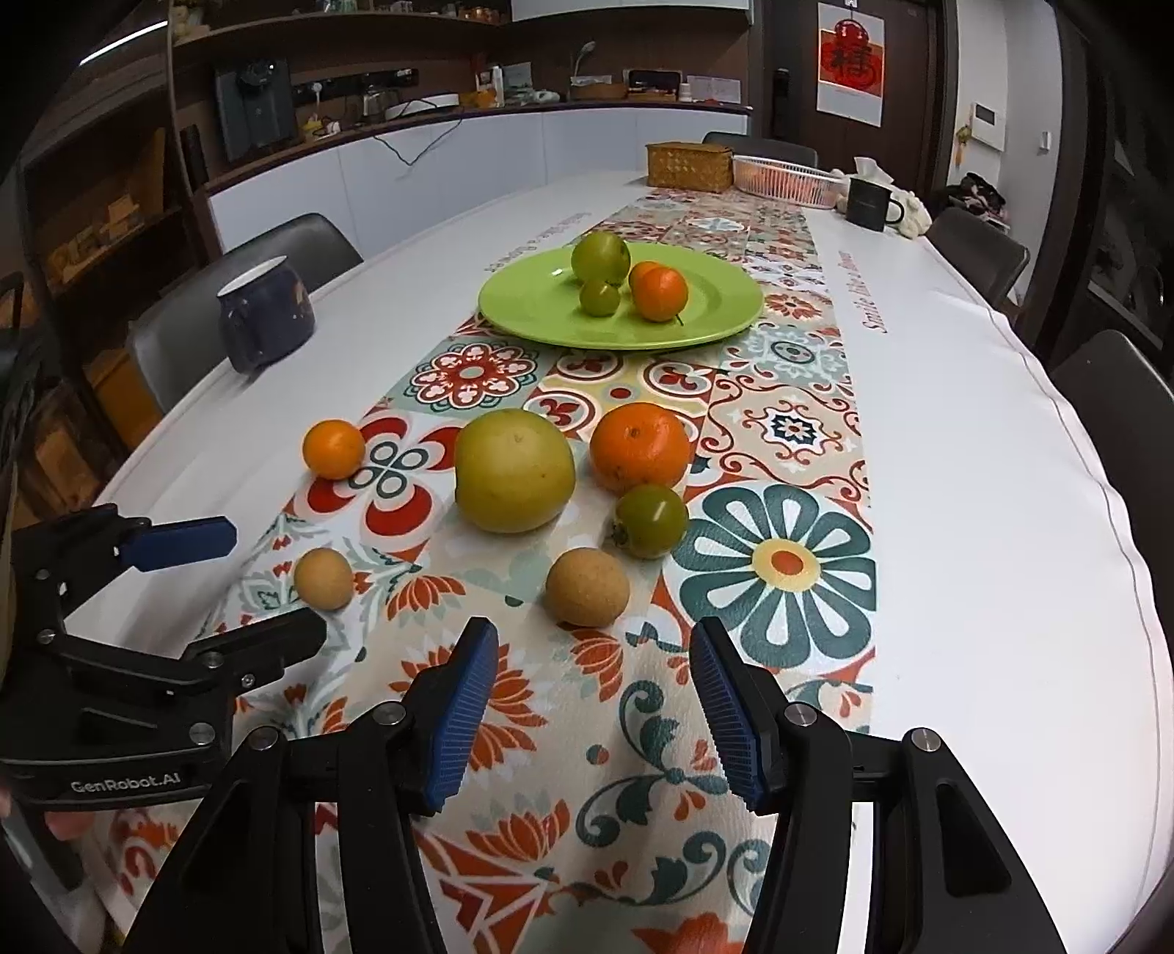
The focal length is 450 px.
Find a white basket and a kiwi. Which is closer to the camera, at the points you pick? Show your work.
White basket: at (808, 187), depth ≈ 65.8 cm
Kiwi: at (588, 591), depth ≈ 14.6 cm
Comparison: 14.6 < 65.8
Closer to the camera: kiwi
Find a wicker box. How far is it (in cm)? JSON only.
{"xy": [698, 166], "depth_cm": 69.2}
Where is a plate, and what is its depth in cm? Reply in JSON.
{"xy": [532, 299], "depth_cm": 33.0}
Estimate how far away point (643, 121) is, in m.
1.38
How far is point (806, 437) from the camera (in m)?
0.22
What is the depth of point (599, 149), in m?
1.53
